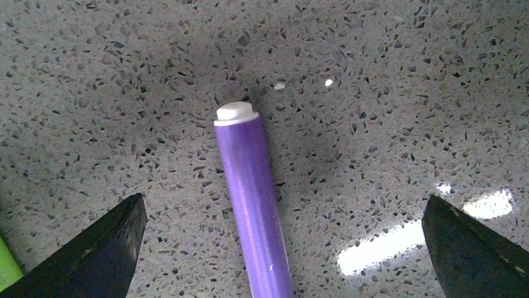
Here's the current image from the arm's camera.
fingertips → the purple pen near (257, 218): 19 mm
